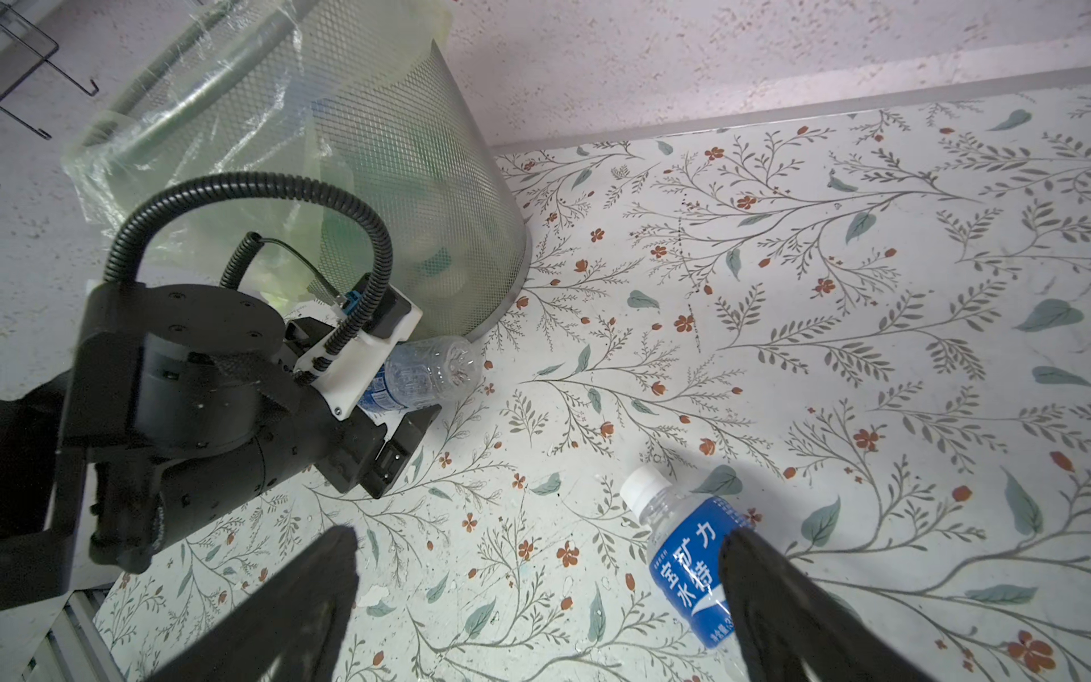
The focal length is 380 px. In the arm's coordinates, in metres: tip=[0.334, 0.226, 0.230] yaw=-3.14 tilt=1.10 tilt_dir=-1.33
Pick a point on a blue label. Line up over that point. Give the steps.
Blue label: pixel (683, 566)
Going straight down, the gripper lands at: (660, 581)
Error right in the image ≈ 0.015 m
Error up in the image ≈ 0.006 m
Image right, in the arm's axes = (cos(yaw), sin(yaw)) = (cos(-3.14), sin(-3.14)) = (-1.000, -0.002)
Image up, in the arm's axes = (-sin(yaw), cos(yaw)) = (0.002, -1.000)
Move = error right × image right + error up × image up = 0.015 × (-1.000, -0.002) + 0.006 × (0.002, -1.000) = (-0.015, -0.006) m
New position = tip + move = (0.334, 0.226) + (-0.015, -0.006) = (0.319, 0.220) m
Length of the move = √((-0.015)² + (-0.006)²) = 0.016 m
Lined up already (within 0.02 m)? 0.016 < 0.02, so yes
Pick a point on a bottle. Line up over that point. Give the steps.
Bottle: pixel (691, 519)
Going straight down, the gripper lands at: (660, 581)
Error right in the image ≈ 0.023 m
Error up in the image ≈ 0.028 m
Image right, in the arm's axes = (cos(yaw), sin(yaw)) = (cos(-3.14), sin(-3.14)) = (-1.000, -0.002)
Image up, in the arm's axes = (-sin(yaw), cos(yaw)) = (0.002, -1.000)
Move = error right × image right + error up × image up = 0.023 × (-1.000, -0.002) + 0.028 × (0.002, -1.000) = (-0.023, -0.028) m
New position = tip + move = (0.334, 0.226) + (-0.023, -0.028) = (0.311, 0.198) m
Length of the move = √((-0.023)² + (-0.028)²) = 0.036 m
Lined up already (within 0.02 m)? 0.036 ≥ 0.02, so no
